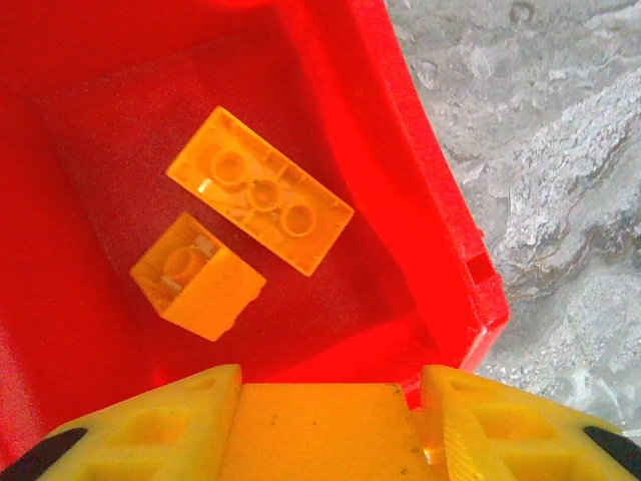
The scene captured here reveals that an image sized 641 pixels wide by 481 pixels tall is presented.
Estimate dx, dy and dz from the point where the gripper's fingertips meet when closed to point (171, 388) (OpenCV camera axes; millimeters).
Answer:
(-32, -6, -15)

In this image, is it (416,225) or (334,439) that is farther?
(416,225)

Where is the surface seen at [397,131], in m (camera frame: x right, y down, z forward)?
(0.019, -0.030, 0.106)

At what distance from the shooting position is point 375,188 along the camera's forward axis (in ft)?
0.458

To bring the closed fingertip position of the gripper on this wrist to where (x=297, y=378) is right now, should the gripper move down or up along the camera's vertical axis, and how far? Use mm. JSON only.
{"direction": "down", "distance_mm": 24}

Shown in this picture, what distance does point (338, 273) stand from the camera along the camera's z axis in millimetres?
171

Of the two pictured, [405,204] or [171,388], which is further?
[405,204]

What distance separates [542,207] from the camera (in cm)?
19.9

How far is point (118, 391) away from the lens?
126mm

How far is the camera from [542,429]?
67 millimetres

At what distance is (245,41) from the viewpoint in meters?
0.160

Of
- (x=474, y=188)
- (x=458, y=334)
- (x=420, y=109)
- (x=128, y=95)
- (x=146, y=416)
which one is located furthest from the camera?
(x=474, y=188)

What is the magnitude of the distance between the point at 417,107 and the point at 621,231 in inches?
6.88

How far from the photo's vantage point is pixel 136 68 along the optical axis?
150 mm

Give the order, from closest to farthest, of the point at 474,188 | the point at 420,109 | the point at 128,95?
the point at 420,109 < the point at 128,95 < the point at 474,188

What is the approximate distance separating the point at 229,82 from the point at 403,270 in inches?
4.05

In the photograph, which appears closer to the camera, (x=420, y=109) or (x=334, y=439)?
(x=334, y=439)

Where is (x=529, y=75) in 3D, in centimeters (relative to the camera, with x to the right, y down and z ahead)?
(10.3, -8.4, 19.7)

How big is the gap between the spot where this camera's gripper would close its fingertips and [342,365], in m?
0.079

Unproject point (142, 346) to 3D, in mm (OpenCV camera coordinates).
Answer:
(-72, 41, 154)

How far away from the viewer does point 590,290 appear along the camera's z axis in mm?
206

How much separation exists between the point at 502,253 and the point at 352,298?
82 millimetres

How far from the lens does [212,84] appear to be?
159 mm

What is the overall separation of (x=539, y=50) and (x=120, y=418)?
233mm

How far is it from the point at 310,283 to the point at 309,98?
0.077m

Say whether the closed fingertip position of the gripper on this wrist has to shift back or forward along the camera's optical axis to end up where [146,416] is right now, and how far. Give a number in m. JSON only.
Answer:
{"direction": "back", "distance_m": 0.022}

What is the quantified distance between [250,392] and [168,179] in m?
0.104
